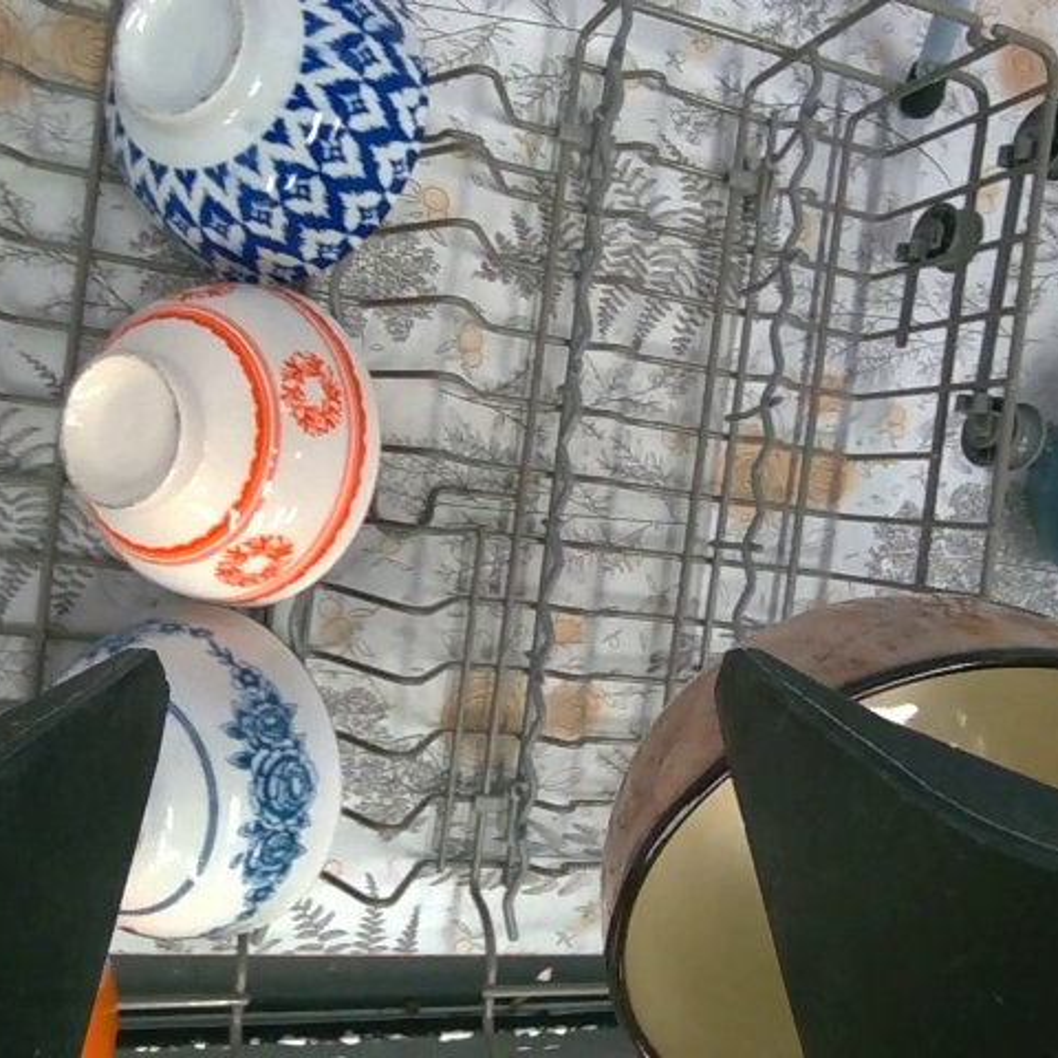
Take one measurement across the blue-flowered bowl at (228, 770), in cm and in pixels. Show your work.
True size ~ 11.2 cm
Edges: (178, 604), (250, 934)
Apparent size = sqrt((250 - 178)**2 + (934 - 604)**2) = 338 px
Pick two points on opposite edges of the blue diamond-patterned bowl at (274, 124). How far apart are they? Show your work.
True size ~ 10.1 cm
Edges: (111, 142), (422, 142)
Apparent size = 422 - 111 = 311 px
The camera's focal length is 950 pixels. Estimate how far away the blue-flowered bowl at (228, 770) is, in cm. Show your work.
Distance = focal length * true size / apparent size = 950 * 11.2 / 338 = 31.5 cm
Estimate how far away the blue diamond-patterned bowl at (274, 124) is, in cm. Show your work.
Distance = focal length * true size / apparent size = 950 * 10.1 / 311 = 30.9 cm
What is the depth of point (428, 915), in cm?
41.7
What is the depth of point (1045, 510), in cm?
46.7
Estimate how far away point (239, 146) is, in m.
0.287
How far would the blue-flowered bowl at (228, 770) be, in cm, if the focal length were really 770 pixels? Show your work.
Distance = focal length * true size / apparent size = 770 * 11.2 / 338 = 25.5 cm
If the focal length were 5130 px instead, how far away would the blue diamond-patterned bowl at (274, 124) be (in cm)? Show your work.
Distance = focal length * true size / apparent size = 5130 * 10.1 / 311 = 166.6 cm
